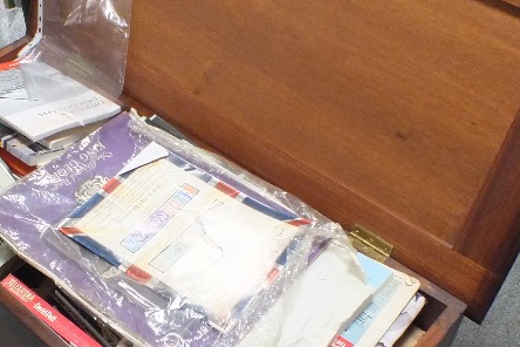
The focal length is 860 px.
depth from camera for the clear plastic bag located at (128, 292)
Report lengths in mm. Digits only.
1113
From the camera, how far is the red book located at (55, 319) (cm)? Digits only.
114.2
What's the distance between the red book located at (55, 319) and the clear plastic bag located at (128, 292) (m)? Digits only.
0.110
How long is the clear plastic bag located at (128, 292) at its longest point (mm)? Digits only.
462
